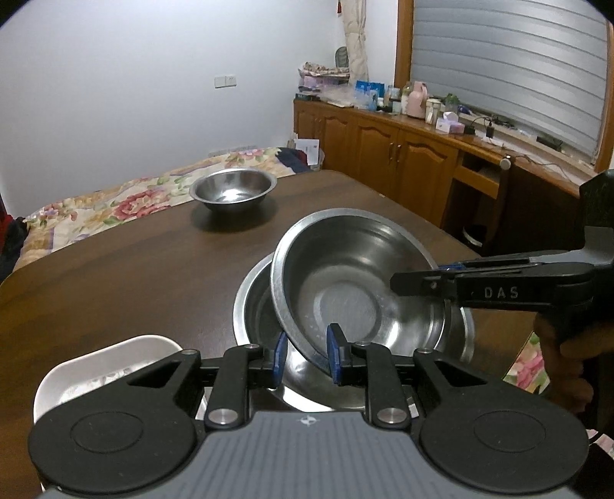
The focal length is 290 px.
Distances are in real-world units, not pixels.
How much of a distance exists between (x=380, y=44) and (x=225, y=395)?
221.7 cm

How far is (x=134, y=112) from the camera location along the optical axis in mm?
1405

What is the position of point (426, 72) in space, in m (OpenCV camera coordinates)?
(0.739, -1.236, 1.413)

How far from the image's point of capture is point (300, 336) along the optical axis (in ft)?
0.457

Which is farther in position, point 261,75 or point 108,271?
point 261,75

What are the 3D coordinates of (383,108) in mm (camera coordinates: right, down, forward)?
(438, -960, 1513)

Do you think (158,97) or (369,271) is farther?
(158,97)

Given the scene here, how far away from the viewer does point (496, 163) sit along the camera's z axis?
36.51 inches

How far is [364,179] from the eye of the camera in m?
1.672

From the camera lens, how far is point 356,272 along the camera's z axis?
0.210 meters

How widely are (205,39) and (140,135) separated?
790 mm

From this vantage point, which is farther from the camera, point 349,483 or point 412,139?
point 412,139

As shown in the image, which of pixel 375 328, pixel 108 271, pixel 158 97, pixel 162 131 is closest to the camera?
pixel 375 328

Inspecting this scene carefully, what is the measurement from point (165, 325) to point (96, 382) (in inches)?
3.31

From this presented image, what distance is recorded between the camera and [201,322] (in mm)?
234

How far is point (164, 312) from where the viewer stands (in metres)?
0.239

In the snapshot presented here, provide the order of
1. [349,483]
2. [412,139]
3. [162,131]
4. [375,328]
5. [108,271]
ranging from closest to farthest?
[349,483]
[375,328]
[108,271]
[412,139]
[162,131]

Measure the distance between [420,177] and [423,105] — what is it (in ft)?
1.541

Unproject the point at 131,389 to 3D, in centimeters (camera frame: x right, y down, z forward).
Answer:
(-4.9, 3.4, 6.2)

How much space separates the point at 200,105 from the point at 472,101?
1757mm

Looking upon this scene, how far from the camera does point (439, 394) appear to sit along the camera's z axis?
65mm

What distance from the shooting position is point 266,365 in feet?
0.319

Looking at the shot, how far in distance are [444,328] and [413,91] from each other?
166.1cm
